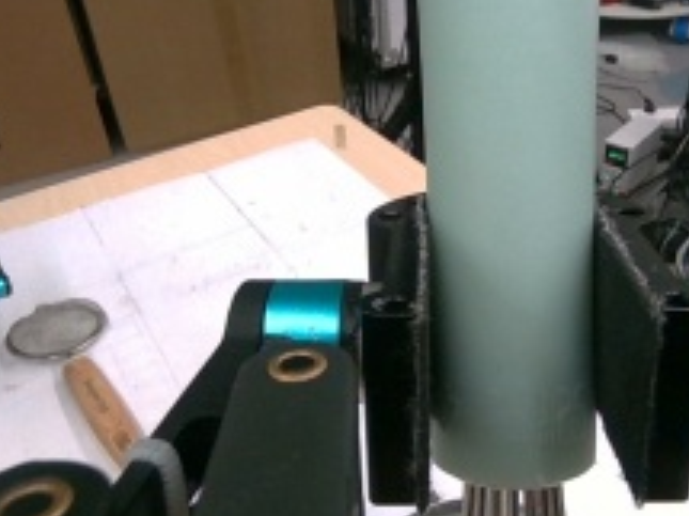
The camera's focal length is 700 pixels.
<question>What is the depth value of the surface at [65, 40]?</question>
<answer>About 2001 millimeters.</answer>
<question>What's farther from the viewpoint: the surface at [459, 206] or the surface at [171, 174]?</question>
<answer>The surface at [171, 174].</answer>
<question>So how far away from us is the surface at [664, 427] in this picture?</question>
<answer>About 74 millimeters.</answer>
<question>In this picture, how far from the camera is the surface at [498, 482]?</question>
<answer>About 92 millimeters.</answer>
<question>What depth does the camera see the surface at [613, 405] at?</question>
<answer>About 86 millimeters.</answer>
